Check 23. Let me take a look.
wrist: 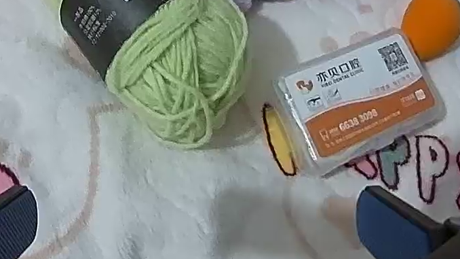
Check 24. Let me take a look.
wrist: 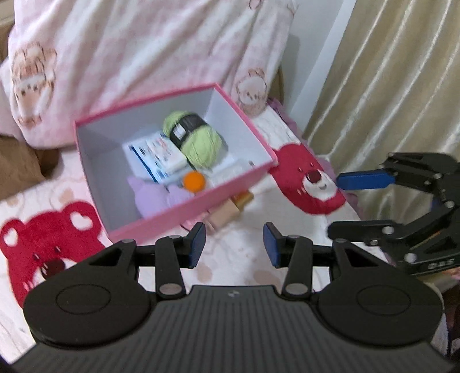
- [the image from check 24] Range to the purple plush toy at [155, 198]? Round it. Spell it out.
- thirty-two centimetres
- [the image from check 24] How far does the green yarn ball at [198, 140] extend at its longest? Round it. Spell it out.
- thirteen centimetres
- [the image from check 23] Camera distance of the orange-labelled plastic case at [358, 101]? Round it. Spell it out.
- twenty-six centimetres
